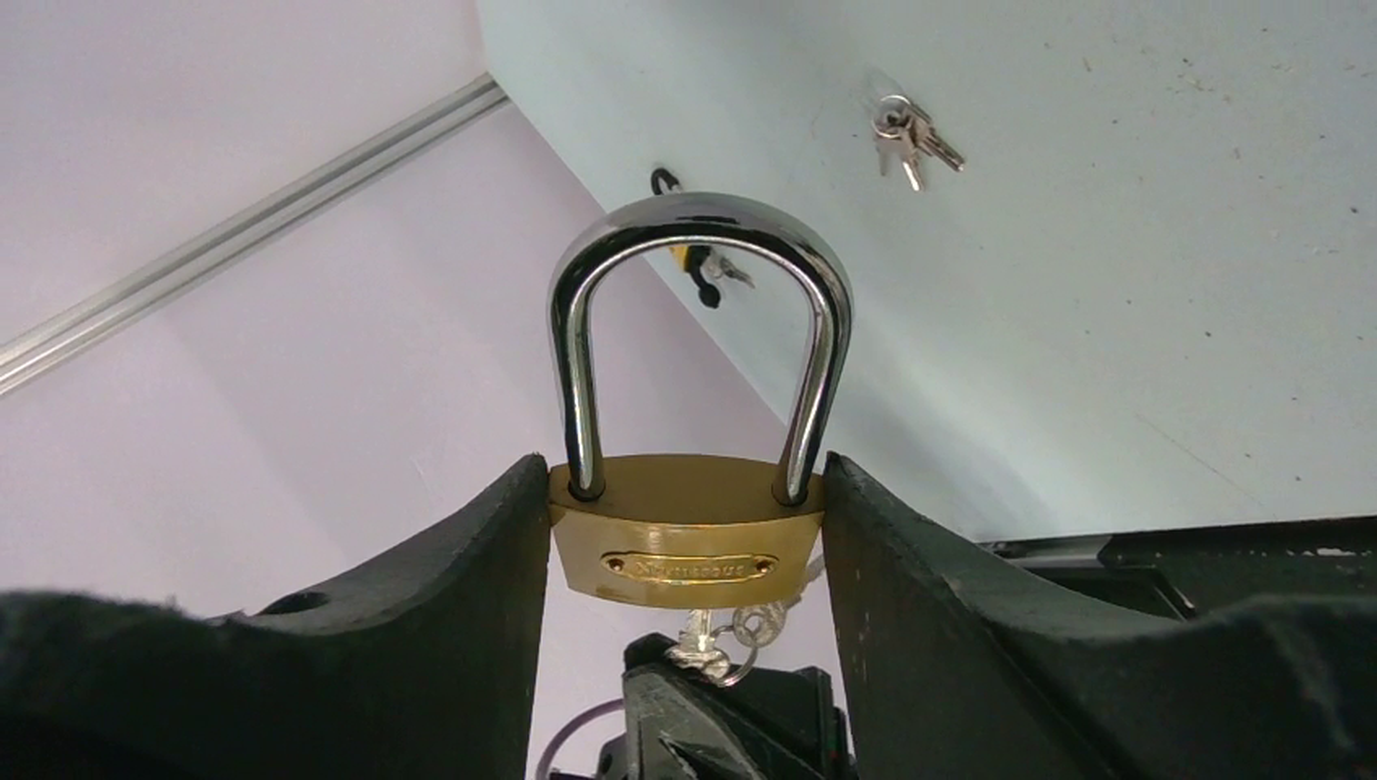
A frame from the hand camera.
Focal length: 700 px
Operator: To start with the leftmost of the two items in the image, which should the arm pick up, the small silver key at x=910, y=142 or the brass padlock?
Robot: the brass padlock
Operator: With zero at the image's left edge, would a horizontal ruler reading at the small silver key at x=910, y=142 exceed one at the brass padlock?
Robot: yes
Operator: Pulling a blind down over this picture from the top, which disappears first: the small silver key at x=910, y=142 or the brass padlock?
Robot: the small silver key
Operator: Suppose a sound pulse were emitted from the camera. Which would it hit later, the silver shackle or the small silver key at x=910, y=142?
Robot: the small silver key
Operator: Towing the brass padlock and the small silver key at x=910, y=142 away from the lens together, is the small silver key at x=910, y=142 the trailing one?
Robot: no
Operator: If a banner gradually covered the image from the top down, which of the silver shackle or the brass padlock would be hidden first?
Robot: the silver shackle
